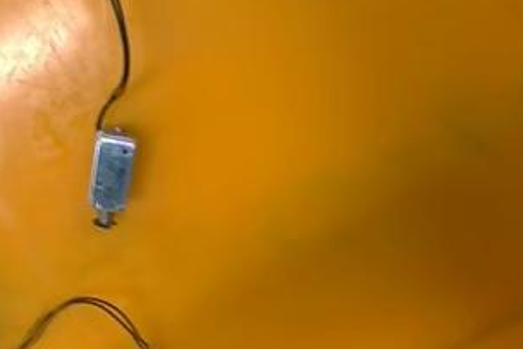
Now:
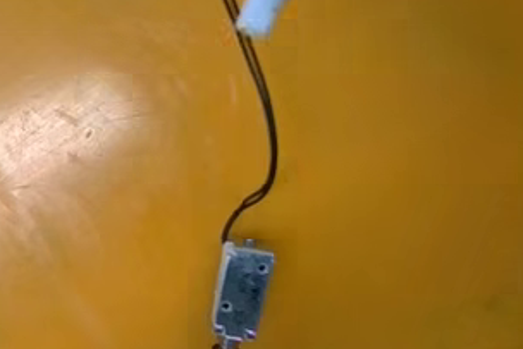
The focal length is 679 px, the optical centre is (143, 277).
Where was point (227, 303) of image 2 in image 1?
[100, 181]
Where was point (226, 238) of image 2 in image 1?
[99, 127]
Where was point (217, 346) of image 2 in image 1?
[97, 219]
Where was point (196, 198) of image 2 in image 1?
[78, 97]
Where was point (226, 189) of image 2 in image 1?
[101, 90]
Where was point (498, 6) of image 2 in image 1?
out of view
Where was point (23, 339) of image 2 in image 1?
out of view
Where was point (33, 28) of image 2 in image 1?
out of view
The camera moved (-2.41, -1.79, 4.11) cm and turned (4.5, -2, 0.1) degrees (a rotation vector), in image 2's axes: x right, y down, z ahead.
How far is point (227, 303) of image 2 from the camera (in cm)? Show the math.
Match in image 1: (100, 181)
Lens distortion: small
With the camera's turn undone = (100, 181) rotated by (-4.5, 2, -0.1) degrees = (124, 235)
Parallax in x = 124 - 227 = -103 px
Pixels from centre = 124 - 143 = -19 px
Depth = (focal length * move right - pixels from centre * move ahead) / parallax = (679 * (-2.41) - (-19) * 4.11) / (-103) = (-1636.39 - (-78.09)) / (-103) = -1558.3 / (-103) = 15.1 cm
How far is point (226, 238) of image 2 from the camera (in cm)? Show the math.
Match in image 1: (99, 127)
Lens distortion: small
With the camera's turn undone = (99, 127) rotated by (-4.5, 2, -0.1) degrees = (123, 182)
Parallax in x = 123 - 226 = -103 px
Pixels from centre = 123 - 143 = -20 px
Depth = (focal length * move right - pixels from centre * move ahead) / parallax = (679 * (-2.41) - (-20) * 4.11) / (-103) = (-1636.39 - (-82.2)) / (-103) = -1554.19 / (-103) = 15.1 cm
